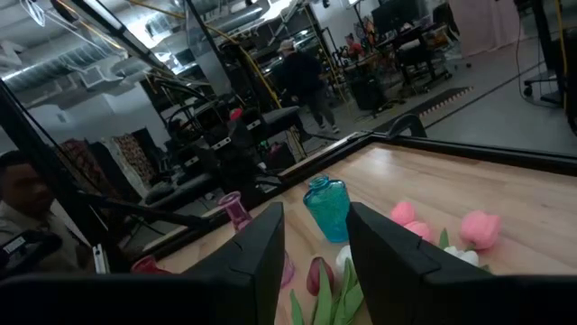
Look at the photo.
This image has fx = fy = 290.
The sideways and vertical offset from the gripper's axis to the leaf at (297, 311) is 0.3 centimeters to the left and 22.7 centimeters down.
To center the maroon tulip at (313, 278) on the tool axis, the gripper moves 1.6 centimeters to the right and 20.0 centimeters down.
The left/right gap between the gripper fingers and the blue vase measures 4.1 centimeters to the right.
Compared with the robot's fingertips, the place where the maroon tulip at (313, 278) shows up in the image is lower.
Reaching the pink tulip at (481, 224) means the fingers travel 19.3 centimeters to the right, 11.4 centimeters down and 17.3 centimeters forward.
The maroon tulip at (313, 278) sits 27.4 centimeters from the gripper's fingertips.
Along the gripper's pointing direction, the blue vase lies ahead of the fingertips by 27.9 centimeters.
